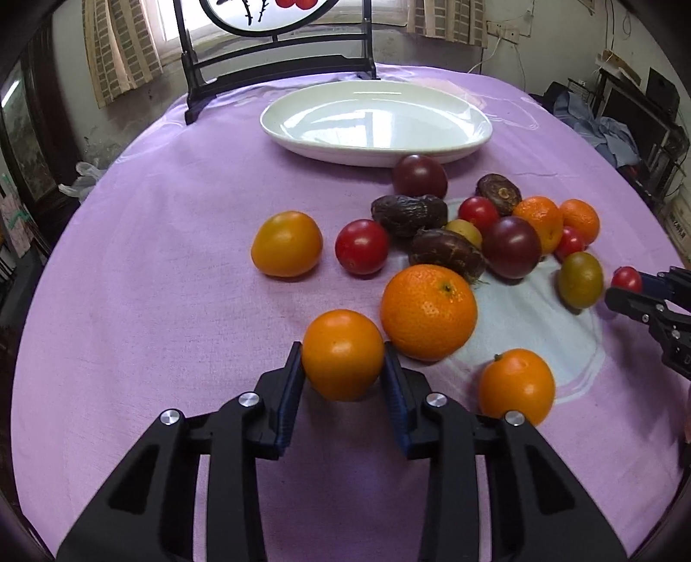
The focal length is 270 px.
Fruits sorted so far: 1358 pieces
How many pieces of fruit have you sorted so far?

1358 pieces

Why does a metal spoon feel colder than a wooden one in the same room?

Metal conducts heat away from your hand faster than wood does.

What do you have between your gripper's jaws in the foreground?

A small orange fruit

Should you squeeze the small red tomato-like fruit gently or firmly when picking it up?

Gently

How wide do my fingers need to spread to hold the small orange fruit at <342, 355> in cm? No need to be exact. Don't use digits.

Three centimetres

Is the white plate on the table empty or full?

Empty

